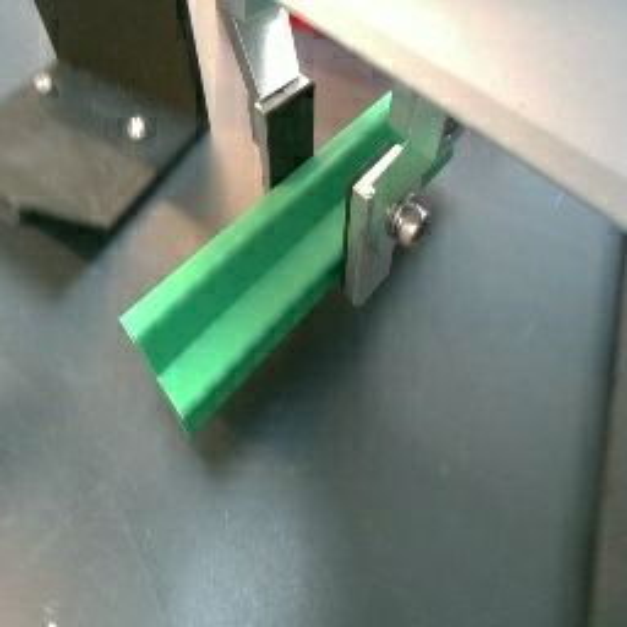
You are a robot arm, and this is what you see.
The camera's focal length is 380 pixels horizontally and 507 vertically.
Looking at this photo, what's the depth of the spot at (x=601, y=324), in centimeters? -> Approximately 15.3 centimeters.
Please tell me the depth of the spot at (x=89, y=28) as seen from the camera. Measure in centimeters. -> Close to 21.2 centimeters.
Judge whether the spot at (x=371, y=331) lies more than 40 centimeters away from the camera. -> no
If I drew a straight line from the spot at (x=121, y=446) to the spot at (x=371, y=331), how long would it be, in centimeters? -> Estimated: 9.8 centimeters.
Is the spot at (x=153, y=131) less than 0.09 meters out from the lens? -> no
